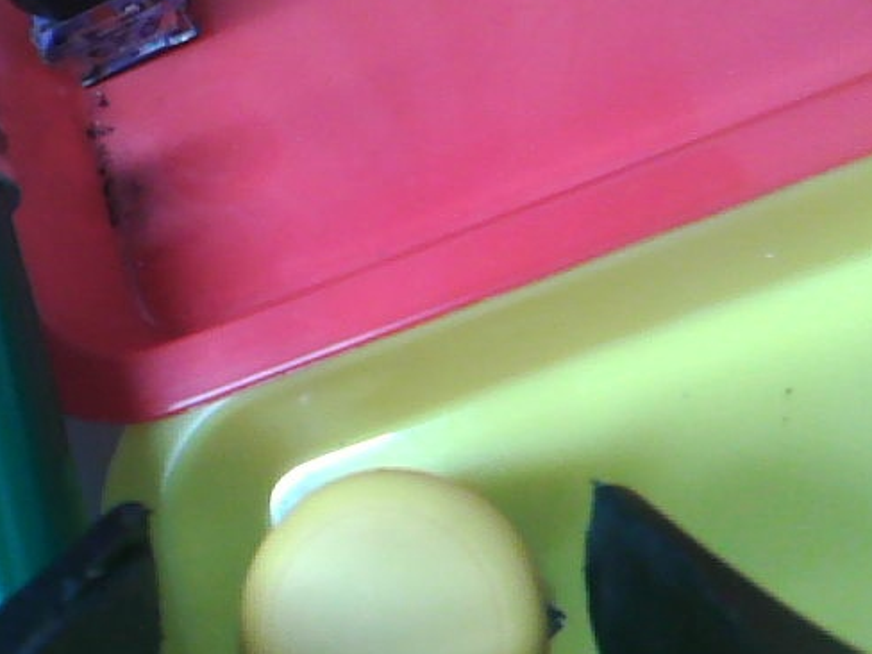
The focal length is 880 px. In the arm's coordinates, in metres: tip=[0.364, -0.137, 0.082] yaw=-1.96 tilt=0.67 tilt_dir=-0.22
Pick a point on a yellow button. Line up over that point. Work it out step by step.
Yellow button: pixel (397, 619)
Spot straight below the gripper: (384, 563)
Offset right in the image: about 0.003 m
Offset up in the image: about -0.006 m
Image right, in the arm's axes = (cos(yaw), sin(yaw)) = (cos(-1.96), sin(-1.96)) = (-0.379, -0.925)
Image up, in the arm's axes = (-sin(yaw), cos(yaw)) = (0.925, -0.379)
Move = offset right * image right + offset up * image up = 0.003 * (-0.379, -0.925) + (-0.006) * (0.925, -0.379) = (-0.007, -0.001) m
Goal = tip + move = (0.364, -0.137) + (-0.007, -0.001) = (0.357, -0.138) m
Length of the move = sqrt((-0.007)^2 + (-0.001)^2) = 0.007 m
Lined up already (within 0.02 m)? 0.007 < 0.02, so yes
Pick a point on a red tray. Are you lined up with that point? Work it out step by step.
Red tray: pixel (511, 113)
Spot straight below the gripper: (384, 563)
Offset right in the image: about 0.023 m
Offset up in the image: about 0.104 m
Image right, in the arm's axes = (cos(yaw), sin(yaw)) = (cos(-1.96), sin(-1.96)) = (-0.379, -0.925)
Image up, in the arm's axes = (-sin(yaw), cos(yaw)) = (0.925, -0.379)
Move = offset right * image right + offset up * image up = 0.023 * (-0.379, -0.925) + 0.104 * (0.925, -0.379) = (0.087, -0.061) m
Goal = tip + move = (0.364, -0.137) + (0.087, -0.061) = (0.451, -0.198) m
Length of the move = sqrt(0.087^2 + (-0.061)^2) = 0.106 m
Lined up (within 0.02 m)? 0.106 >= 0.02, so no
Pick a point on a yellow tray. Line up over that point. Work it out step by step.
Yellow tray: pixel (726, 451)
Spot straight below the gripper: (384, 563)
Offset right in the image: about 0.061 m
Offset up in the image: about 0.023 m
Image right, in the arm's axes = (cos(yaw), sin(yaw)) = (cos(-1.96), sin(-1.96)) = (-0.379, -0.925)
Image up, in the arm's axes = (-sin(yaw), cos(yaw)) = (0.925, -0.379)
Move = offset right * image right + offset up * image up = 0.061 * (-0.379, -0.925) + 0.023 * (0.925, -0.379) = (-0.002, -0.065) m
Goal = tip + move = (0.364, -0.137) + (-0.002, -0.065) = (0.362, -0.202) m
Length of the move = sqrt((-0.002)^2 + (-0.065)^2) = 0.065 m
Lined up already (within 0.02 m)? 0.065 >= 0.02, so no
